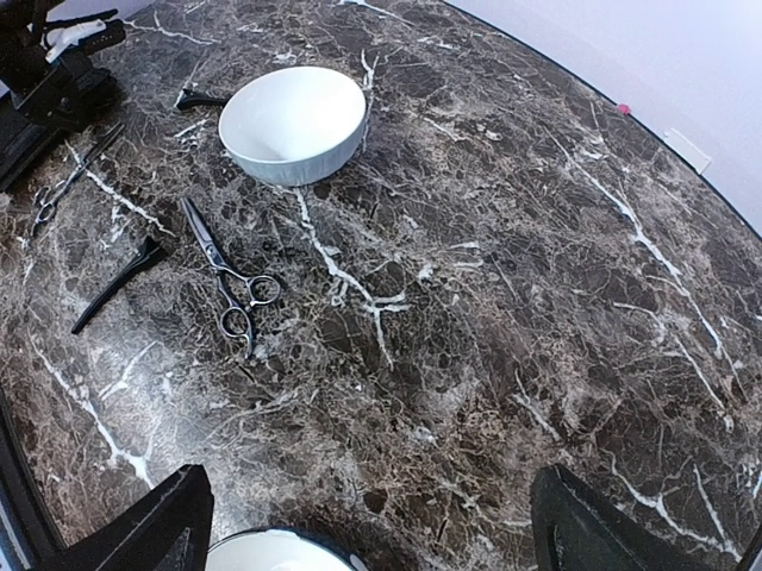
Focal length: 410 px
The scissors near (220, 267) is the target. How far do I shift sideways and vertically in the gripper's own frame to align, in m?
Left 0.121 metres, then down 0.034 metres.
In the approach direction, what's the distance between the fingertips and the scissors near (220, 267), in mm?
About 227 millimetres.
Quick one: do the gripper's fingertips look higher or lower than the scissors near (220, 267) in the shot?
Lower.
